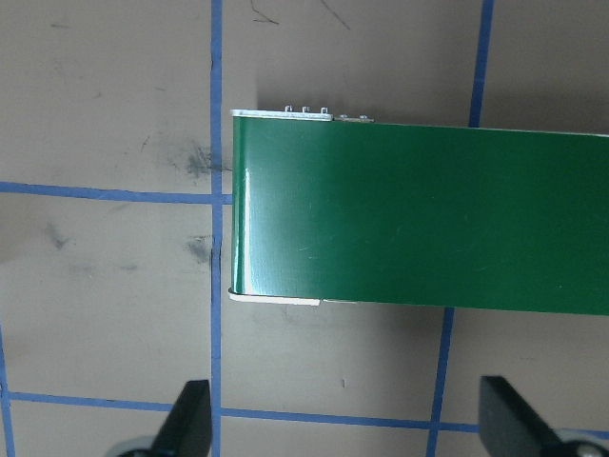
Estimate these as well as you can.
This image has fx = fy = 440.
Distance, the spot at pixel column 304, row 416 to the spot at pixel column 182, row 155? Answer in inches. 12.1
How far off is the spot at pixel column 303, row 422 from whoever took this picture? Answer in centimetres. 48.6
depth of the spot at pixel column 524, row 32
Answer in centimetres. 39.4
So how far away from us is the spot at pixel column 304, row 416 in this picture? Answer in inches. 19.1
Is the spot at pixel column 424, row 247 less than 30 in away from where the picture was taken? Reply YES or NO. YES
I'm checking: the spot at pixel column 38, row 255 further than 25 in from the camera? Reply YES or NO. NO
